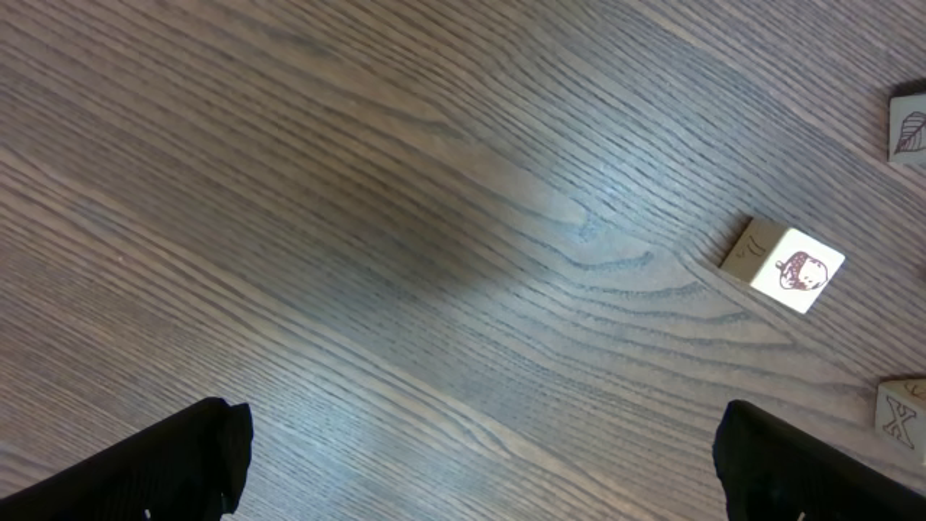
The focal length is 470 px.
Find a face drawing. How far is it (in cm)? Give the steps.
Pixel: (805, 275)
Opposite edges: (780, 271), (826, 271)
Span in pixels = 826 - 780 = 46 px
True span ≈ 2.0 cm
Distance = focal length × true span / span in pixels = 470 × 2.0 / 46 = 20.4 cm
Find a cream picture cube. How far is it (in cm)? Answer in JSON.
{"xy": [902, 395], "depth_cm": 23.8}
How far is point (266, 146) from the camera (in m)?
0.23
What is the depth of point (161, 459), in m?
0.07
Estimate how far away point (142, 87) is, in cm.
22.1
